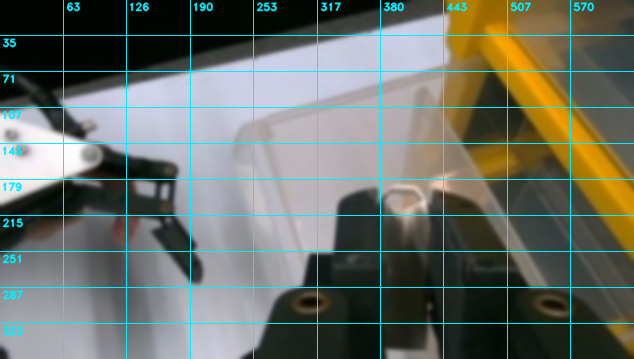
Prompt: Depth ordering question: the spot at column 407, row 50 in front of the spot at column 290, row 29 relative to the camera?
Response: Yes.

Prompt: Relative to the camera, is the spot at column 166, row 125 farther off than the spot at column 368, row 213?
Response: Yes.

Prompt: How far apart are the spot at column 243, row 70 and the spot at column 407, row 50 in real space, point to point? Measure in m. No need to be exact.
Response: 0.17 m.

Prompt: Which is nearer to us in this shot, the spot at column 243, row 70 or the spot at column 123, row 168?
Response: The spot at column 123, row 168.

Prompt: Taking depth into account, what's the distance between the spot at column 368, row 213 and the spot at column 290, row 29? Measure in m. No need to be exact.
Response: 1.15 m.

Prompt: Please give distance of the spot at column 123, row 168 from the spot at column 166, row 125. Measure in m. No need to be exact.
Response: 0.17 m.

